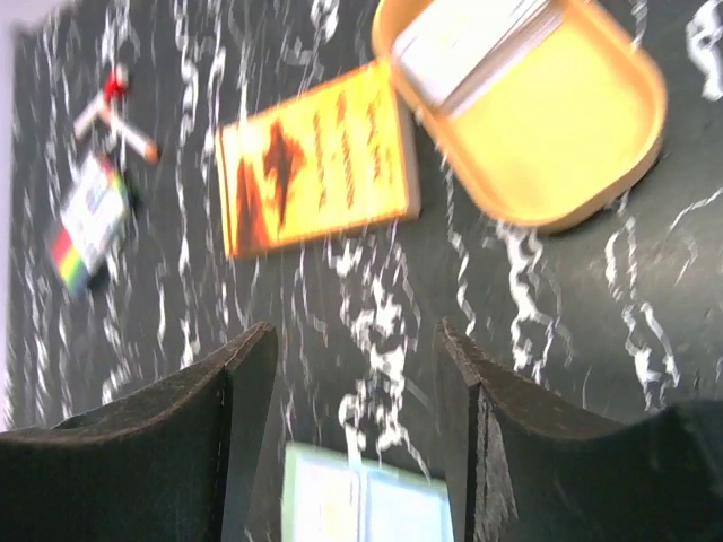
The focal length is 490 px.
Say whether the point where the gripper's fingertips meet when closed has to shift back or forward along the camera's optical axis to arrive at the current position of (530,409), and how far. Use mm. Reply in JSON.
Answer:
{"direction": "back", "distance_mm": 69}

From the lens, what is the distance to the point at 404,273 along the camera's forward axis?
339 mm

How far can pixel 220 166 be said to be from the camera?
1.380 feet

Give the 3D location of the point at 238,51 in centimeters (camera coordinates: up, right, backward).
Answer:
(20.1, -11.2, -45.2)

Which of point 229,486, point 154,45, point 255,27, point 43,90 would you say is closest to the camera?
point 229,486

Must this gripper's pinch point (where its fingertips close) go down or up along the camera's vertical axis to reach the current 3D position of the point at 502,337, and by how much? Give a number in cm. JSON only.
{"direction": "down", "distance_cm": 2.1}

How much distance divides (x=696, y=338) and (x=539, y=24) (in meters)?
0.193

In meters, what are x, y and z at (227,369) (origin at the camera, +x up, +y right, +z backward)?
(-0.021, -0.028, -0.103)

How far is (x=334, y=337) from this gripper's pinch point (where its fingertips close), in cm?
22.2

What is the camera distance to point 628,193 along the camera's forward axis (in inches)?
10.38

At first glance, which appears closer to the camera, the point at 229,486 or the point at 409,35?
the point at 229,486

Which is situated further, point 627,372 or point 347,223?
point 347,223

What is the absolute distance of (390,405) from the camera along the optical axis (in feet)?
1.110

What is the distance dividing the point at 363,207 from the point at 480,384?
0.253 meters

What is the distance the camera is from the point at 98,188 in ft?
1.790

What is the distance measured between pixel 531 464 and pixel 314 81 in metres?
0.386

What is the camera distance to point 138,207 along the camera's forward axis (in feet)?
1.717

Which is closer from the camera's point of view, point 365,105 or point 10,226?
point 365,105

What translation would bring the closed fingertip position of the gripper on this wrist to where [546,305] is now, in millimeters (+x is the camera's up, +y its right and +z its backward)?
(-1, 112, -135)

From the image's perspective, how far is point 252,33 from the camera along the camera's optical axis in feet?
1.455

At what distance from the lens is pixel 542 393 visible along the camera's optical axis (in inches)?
3.47

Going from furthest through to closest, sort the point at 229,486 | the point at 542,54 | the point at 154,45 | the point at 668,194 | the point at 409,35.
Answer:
the point at 154,45, the point at 409,35, the point at 542,54, the point at 668,194, the point at 229,486

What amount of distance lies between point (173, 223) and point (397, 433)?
1.001 ft

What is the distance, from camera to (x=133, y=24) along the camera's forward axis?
0.555m

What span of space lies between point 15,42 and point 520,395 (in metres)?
0.936

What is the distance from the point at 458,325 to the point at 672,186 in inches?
5.66

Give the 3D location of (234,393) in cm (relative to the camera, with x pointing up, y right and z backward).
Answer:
(-2.6, -2.7, -10.4)
